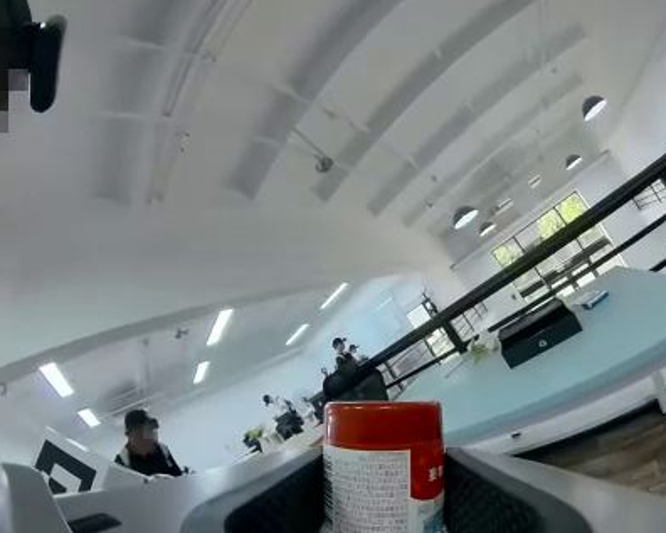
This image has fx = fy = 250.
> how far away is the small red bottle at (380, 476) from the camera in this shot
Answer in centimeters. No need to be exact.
I'd estimate 7 centimeters.
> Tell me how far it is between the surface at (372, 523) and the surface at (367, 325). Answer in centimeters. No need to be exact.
About 588 centimeters, straight-line.
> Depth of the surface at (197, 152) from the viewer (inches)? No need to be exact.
Approximately 97 inches.
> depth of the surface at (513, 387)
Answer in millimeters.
Around 459 millimeters.
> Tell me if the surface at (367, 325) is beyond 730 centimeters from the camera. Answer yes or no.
no
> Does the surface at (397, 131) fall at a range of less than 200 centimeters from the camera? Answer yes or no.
no
